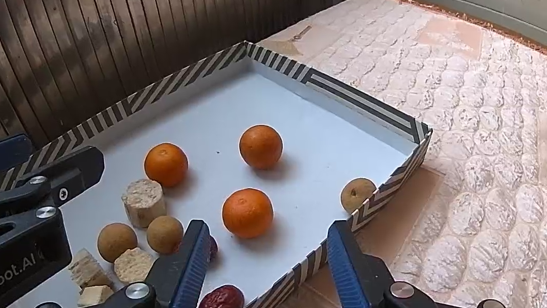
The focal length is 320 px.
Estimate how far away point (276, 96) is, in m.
0.314
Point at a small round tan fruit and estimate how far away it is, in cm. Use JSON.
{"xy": [357, 191], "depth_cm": 19.2}
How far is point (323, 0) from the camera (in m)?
0.704
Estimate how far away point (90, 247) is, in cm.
20.2
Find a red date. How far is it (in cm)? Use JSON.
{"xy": [224, 301], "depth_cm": 15.3}
